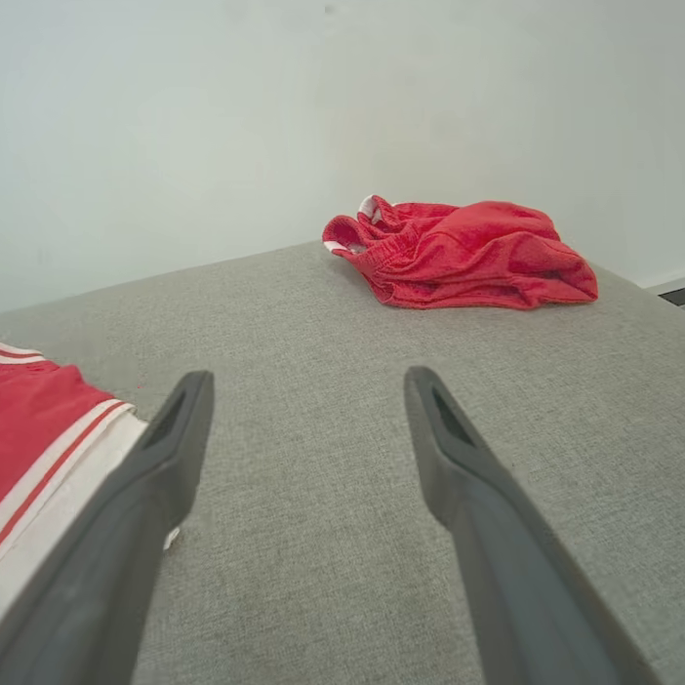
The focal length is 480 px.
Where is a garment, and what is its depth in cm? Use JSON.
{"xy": [478, 254], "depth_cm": 31.2}
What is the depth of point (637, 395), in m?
0.251
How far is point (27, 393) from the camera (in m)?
0.250
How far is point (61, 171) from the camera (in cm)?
53.7
